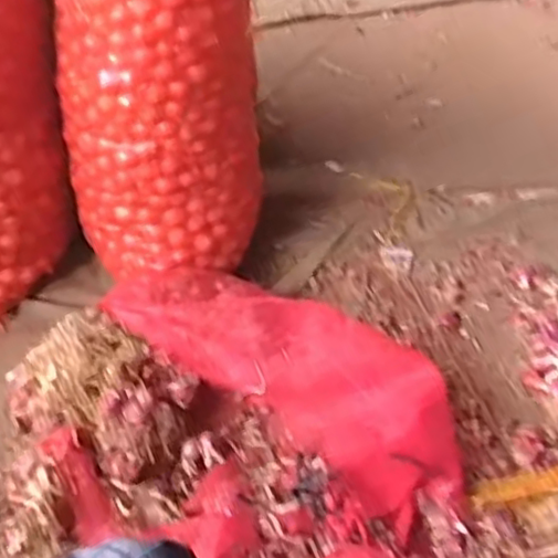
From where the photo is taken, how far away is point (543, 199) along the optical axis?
5.856 ft

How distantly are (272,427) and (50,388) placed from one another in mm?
375

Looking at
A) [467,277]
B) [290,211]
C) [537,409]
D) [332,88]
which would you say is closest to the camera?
[537,409]

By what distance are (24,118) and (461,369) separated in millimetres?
924

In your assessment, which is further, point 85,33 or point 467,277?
point 467,277

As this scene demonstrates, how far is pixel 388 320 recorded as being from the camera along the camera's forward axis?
1395mm

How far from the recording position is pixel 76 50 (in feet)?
3.627

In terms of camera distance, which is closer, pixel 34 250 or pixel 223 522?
pixel 223 522

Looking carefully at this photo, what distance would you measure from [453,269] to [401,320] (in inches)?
8.56

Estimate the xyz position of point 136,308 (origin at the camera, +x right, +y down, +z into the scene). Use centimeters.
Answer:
(-25.3, 5.2, 120.9)

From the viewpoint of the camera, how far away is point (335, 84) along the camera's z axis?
2244 millimetres

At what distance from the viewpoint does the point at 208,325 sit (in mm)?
1188

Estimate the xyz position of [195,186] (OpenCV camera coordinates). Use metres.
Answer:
(-0.157, -0.174, 1.268)

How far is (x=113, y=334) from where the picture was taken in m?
1.160

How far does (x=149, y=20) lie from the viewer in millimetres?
1036

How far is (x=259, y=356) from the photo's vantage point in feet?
3.802

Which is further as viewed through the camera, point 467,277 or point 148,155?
point 467,277

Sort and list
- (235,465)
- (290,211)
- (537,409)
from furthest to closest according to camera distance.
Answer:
(290,211) > (537,409) > (235,465)

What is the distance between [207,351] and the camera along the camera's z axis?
1.181 metres

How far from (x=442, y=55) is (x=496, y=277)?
1.332 metres

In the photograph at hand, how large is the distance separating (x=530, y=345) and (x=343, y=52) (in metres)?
1.611

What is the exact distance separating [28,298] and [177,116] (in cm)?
51.3

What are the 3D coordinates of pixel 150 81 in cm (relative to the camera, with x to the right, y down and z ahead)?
(-21.3, -32.8, 110.8)
